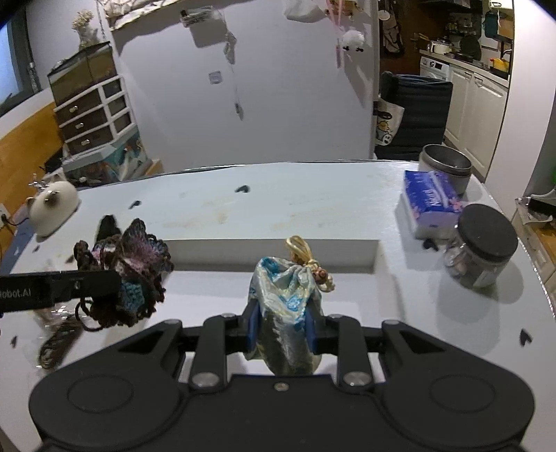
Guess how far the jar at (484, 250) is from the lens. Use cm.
24.0 cm
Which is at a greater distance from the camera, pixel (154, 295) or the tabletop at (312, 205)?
the tabletop at (312, 205)
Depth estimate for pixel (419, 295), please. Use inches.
11.6 in
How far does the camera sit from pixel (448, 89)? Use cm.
87.1 cm
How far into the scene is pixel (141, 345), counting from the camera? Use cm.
7.2 cm
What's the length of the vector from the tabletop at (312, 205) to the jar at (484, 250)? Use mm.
285 mm
